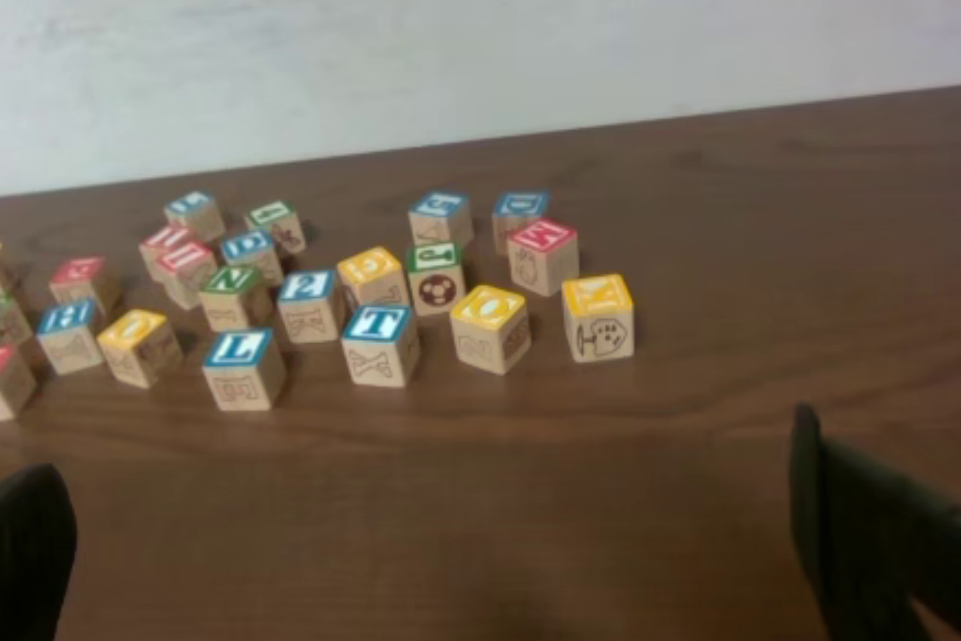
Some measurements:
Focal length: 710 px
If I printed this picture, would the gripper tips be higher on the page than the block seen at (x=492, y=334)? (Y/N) N
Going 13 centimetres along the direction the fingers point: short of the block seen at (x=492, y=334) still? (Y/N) Y
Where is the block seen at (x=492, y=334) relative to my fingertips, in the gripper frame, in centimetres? right 3.7 / down 10.9 / forward 23.2
